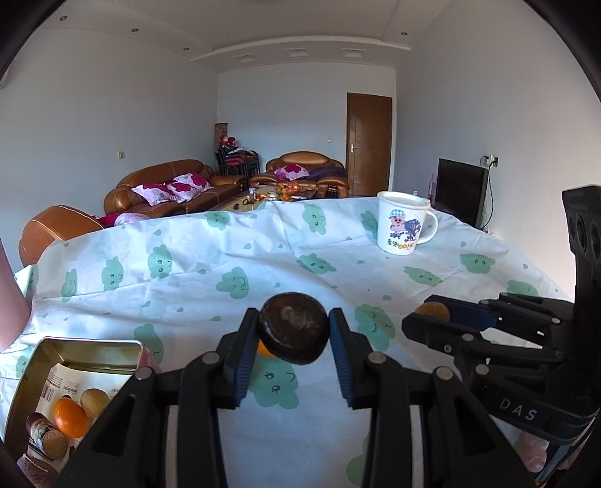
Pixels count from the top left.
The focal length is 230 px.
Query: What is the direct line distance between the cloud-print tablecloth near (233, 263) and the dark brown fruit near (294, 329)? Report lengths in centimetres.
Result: 25.1cm.
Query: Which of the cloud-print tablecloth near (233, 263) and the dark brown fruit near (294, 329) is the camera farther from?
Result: The cloud-print tablecloth.
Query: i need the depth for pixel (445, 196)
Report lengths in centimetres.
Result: 163.6cm.
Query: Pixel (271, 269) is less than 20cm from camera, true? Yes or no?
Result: No.
